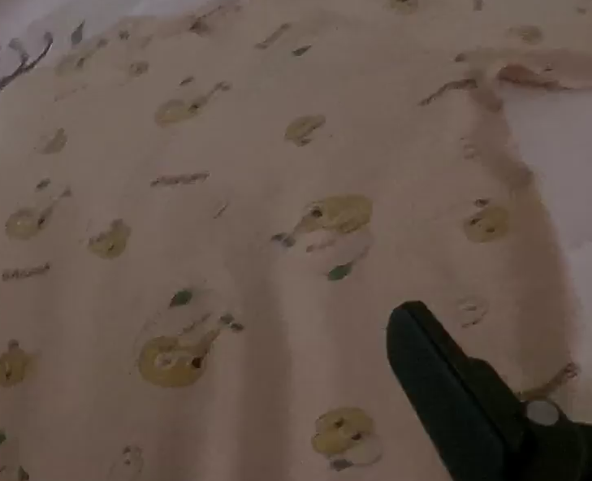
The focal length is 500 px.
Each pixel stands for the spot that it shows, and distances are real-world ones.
The direct distance between the spot at x=220, y=13 and the spot at x=137, y=270 works out to 21.1 centimeters.
In camera coordinates, the spot at x=220, y=13 has a depth of 33.0 centimeters.
The picture puts the spot at x=212, y=264 at a depth of 21.2 centimeters.
The depth of the spot at x=486, y=291 is 18.3 centimeters.
The camera is separated from the spot at x=133, y=143 by 26.6 centimeters.
The range from the camera to the spot at x=310, y=54 is 28.3 centimeters.
The real-world distance between the spot at x=486, y=291 and the spot at x=212, y=264 is approximately 11.4 centimeters.
Judging by eye, the spot at x=160, y=8 is 35.5 centimeters from the camera.
